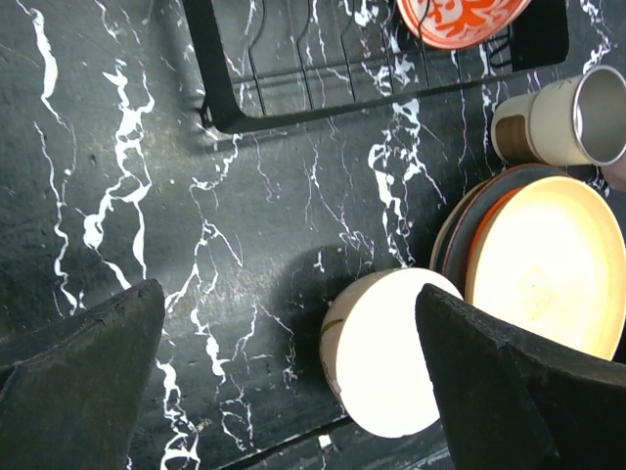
**If you swept your gaze across the photo from one side edge to the other, which edge, left or right, should you start from to reach the cup as early as possible?**
Right

**Suppose two grippers wait at opposite side edges of the image. Which one, left or right, has the shorter reach to the cup?**
Right

**Suppose two copies of the yellow plate @ [549, 263] slid sideways at the same speed in opposite directions. Which way, right or left, is the one that exits the photo last going?**
Left

